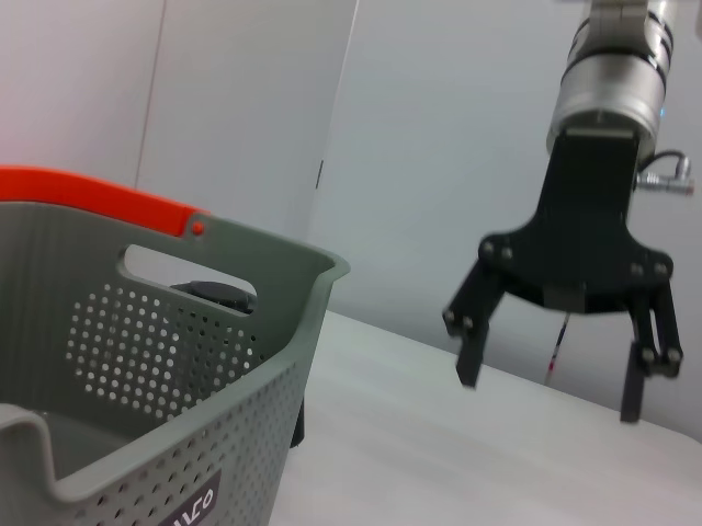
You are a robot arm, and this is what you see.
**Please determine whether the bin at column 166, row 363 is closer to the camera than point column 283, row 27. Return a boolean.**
True

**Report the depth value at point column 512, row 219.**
About 89.3 cm

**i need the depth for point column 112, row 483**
About 21.2 cm

